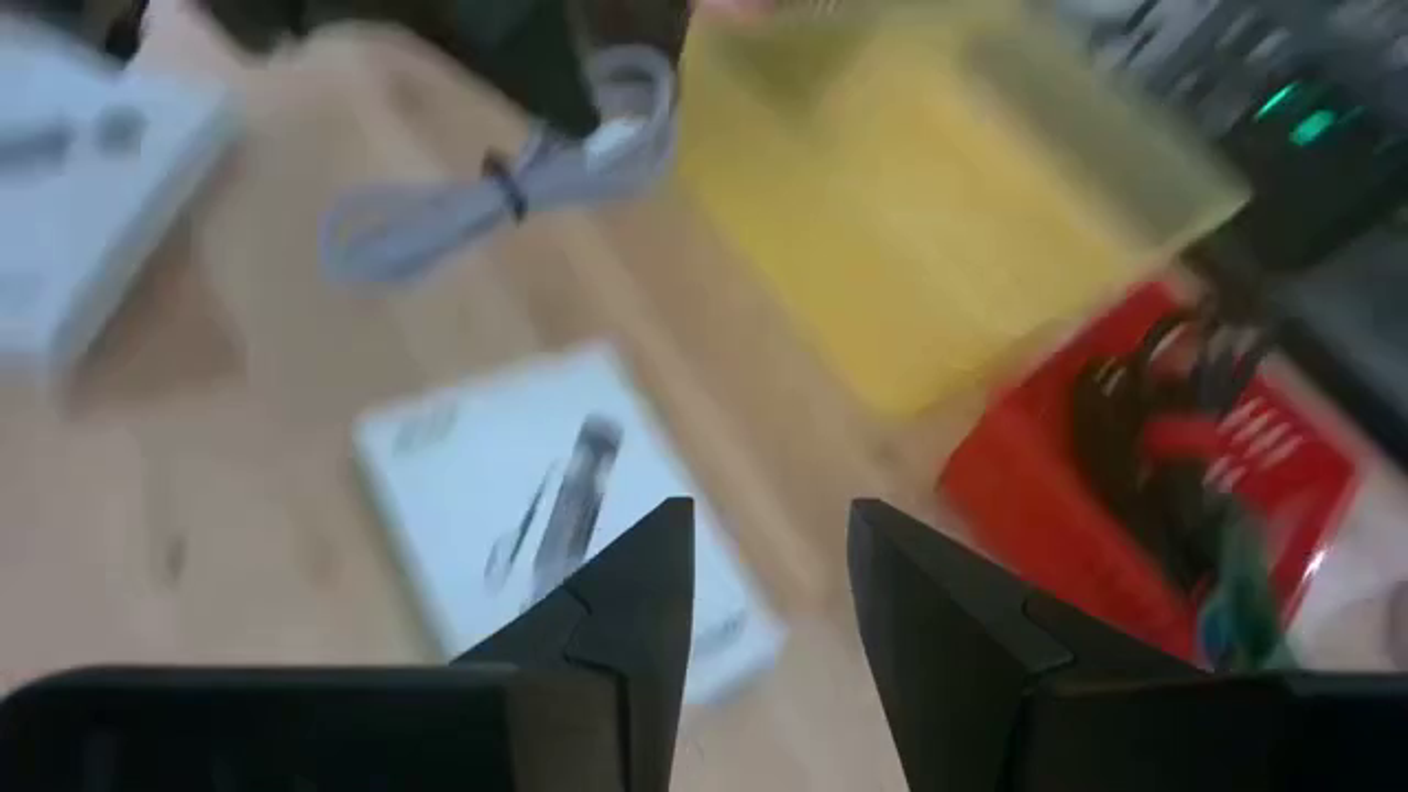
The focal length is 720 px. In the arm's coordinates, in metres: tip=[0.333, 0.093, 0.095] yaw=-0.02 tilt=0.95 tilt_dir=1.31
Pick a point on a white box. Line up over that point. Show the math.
White box: at (471, 452)
Spot straight below the gripper: (610, 670)
Error right in the image ≈ -0.048 m
Error up in the image ≈ 0.054 m
Image right, in the arm's axes = (cos(yaw), sin(yaw)) = (cos(-0.02), sin(-0.02)) = (1.000, -0.020)
Image up, in the arm's axes = (-sin(yaw), cos(yaw)) = (0.020, 1.000)
Move = error right × image right + error up × image up = -0.048 × (1.000, -0.020) + 0.054 × (0.020, 1.000) = (-0.047, 0.055) m
Goal = tip + move = (0.333, 0.093) + (-0.047, 0.055) = (0.286, 0.148) m
Length of the move = √((-0.047)² + 0.055²) = 0.072 m
Lined up already (within 0.02 m)? 0.072 ≥ 0.02, so no
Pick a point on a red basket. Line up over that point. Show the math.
Red basket: at (1008, 482)
Spot straight below the gripper: (610, 670)
Error right in the image ≈ 0.127 m
Error up in the image ≈ 0.063 m
Image right, in the arm's axes = (cos(yaw), sin(yaw)) = (cos(-0.02), sin(-0.02)) = (1.000, -0.020)
Image up, in the arm's axes = (-sin(yaw), cos(yaw)) = (0.020, 1.000)
Move = error right × image right + error up × image up = 0.127 × (1.000, -0.020) + 0.063 × (0.020, 1.000) = (0.128, 0.060) m
Goal = tip + move = (0.333, 0.093) + (0.128, 0.060) = (0.461, 0.153) m
Length of the move = √(0.128² + 0.060²) = 0.141 m
Lined up already (within 0.02 m)? 0.141 ≥ 0.02, so no
